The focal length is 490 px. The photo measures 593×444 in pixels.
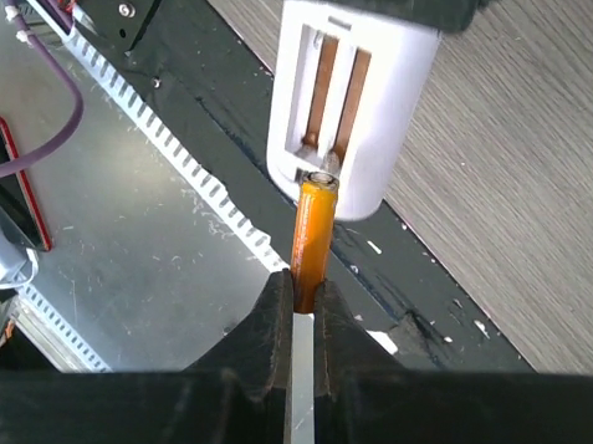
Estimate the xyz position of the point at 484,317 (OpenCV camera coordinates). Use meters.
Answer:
(0.130, 0.066, 0.332)

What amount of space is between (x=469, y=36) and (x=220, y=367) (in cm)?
24.2

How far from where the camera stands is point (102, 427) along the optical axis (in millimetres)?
32

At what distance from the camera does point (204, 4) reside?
0.326 metres

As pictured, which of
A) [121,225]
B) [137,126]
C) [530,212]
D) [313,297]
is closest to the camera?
[313,297]

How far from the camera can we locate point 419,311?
0.356 metres

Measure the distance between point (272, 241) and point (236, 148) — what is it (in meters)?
0.079

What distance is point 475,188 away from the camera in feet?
0.966

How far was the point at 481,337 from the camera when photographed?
0.339 m

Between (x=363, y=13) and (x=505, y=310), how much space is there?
0.271m

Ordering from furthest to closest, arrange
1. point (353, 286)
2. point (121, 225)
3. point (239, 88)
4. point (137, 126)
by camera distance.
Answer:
point (121, 225), point (137, 126), point (353, 286), point (239, 88)

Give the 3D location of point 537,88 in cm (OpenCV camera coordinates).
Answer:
(12.9, -7.1, 25.3)

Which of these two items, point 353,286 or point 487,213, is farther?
point 353,286

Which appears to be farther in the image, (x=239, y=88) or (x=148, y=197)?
(x=148, y=197)

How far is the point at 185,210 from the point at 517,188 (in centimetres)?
26.7

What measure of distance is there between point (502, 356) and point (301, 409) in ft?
0.938

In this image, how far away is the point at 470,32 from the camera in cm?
25.7

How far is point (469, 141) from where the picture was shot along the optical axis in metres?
0.283

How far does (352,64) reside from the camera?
131mm

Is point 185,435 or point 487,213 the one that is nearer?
point 185,435

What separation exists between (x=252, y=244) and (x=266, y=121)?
108 mm

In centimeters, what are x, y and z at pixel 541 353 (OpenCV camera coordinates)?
(16.7, 9.0, 32.4)

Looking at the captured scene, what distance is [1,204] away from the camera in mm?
553
